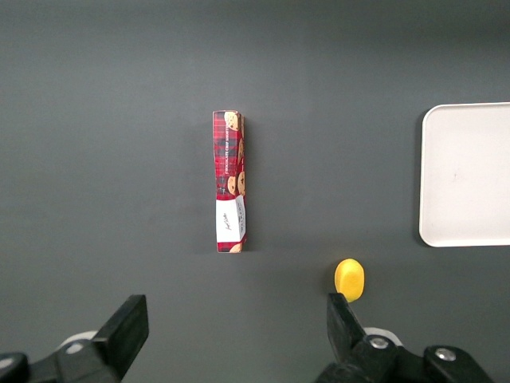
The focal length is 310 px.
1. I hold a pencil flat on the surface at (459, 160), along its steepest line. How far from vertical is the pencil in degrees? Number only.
89
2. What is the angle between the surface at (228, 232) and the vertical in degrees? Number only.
85
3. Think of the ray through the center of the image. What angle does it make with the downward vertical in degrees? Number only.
6
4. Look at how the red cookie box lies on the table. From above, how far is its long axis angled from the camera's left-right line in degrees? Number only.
89
